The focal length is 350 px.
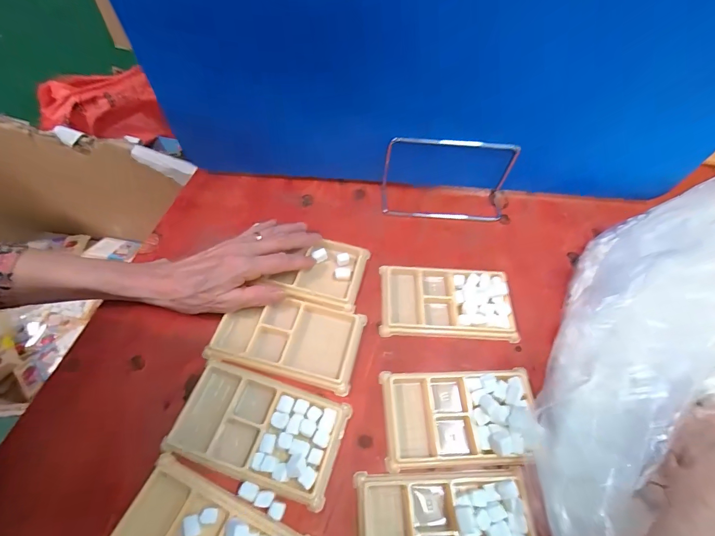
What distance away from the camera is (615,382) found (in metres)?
0.28

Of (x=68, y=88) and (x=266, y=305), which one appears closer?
(x=266, y=305)

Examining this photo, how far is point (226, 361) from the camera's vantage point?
0.32 metres

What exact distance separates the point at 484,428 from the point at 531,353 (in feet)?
0.32

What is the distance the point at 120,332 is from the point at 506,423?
1.190ft

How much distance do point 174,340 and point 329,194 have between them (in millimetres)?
241

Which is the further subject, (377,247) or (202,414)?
(377,247)

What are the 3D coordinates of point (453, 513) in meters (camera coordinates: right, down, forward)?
(0.072, 0.184, 0.260)

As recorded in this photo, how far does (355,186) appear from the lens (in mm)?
449

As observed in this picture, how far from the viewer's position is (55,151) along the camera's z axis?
25.98 inches

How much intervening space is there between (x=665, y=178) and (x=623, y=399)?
0.31m

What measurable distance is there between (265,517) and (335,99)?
1.150 ft

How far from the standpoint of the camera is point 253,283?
0.33 m

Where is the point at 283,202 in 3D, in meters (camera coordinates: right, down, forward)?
(-0.090, -0.080, 0.425)

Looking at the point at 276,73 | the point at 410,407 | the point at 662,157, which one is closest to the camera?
the point at 276,73

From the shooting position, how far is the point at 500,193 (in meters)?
0.46

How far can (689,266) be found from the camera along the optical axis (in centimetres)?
32.1

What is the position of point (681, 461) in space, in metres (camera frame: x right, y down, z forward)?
(0.237, 0.142, 0.253)

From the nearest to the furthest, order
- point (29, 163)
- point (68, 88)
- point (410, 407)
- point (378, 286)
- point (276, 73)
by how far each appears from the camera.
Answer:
point (276, 73) < point (410, 407) < point (378, 286) < point (29, 163) < point (68, 88)

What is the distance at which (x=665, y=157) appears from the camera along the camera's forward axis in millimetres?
418

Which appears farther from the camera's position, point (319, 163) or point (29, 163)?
point (29, 163)

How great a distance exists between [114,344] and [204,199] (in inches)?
7.12

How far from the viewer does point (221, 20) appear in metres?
0.22
